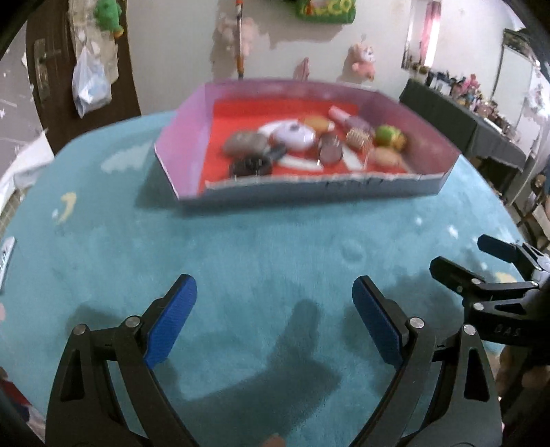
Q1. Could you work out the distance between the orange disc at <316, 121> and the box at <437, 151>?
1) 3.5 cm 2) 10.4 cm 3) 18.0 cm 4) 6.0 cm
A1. 3)

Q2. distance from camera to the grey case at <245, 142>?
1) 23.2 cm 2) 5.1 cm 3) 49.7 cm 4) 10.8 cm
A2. 1)

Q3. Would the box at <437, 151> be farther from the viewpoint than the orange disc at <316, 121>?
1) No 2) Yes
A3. 1)

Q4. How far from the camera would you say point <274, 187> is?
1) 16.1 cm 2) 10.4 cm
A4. 1)

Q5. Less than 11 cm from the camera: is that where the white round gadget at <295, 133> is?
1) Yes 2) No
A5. 2)

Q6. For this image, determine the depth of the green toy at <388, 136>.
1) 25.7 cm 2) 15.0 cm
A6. 1)

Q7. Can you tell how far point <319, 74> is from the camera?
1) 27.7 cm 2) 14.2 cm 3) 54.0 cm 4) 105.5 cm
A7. 4)

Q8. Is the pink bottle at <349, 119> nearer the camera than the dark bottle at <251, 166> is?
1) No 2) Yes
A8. 1)

